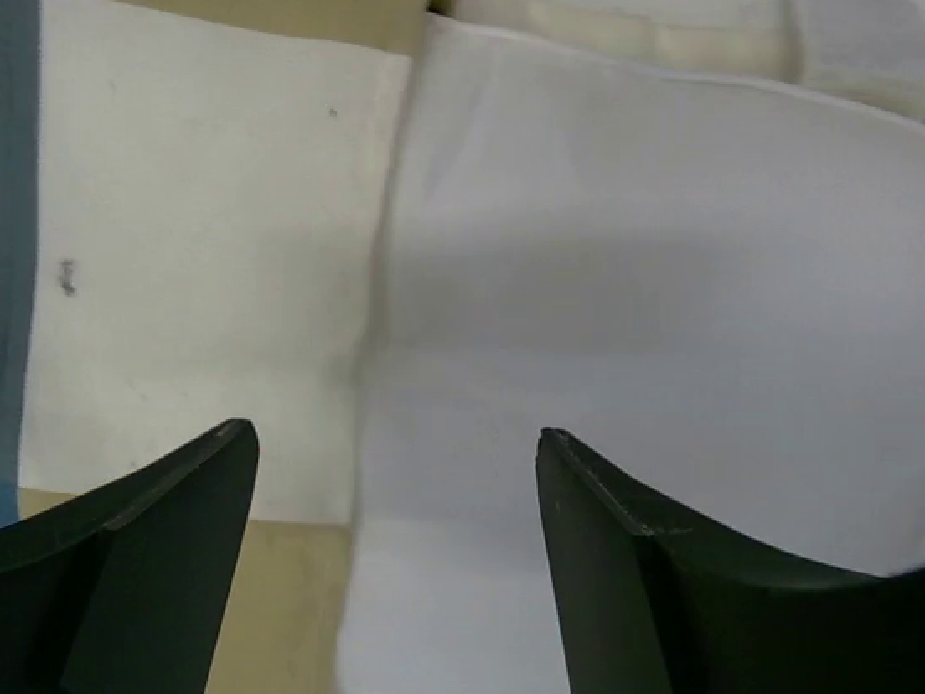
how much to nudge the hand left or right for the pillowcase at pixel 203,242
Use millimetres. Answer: 57 mm to the left.
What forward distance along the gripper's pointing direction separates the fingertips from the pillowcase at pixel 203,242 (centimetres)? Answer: 6.7 cm.
